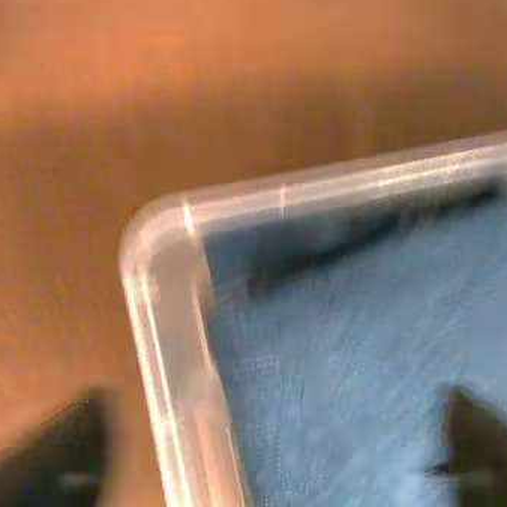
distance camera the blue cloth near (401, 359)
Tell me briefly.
I'd estimate 8.6 inches.
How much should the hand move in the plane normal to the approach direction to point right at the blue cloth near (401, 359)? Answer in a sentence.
It's 2.1 inches to the right and 2.9 inches down in the gripper's frame.
